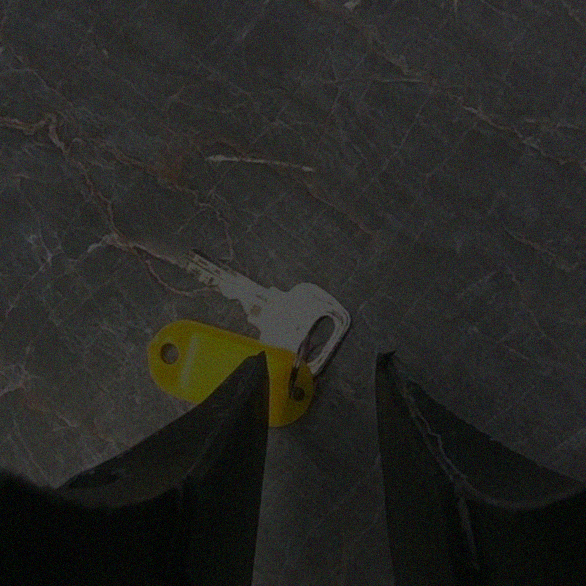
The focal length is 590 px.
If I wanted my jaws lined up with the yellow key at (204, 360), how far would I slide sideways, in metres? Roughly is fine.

0.03 to the left

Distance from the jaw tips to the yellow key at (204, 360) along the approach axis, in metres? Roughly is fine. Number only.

0.01

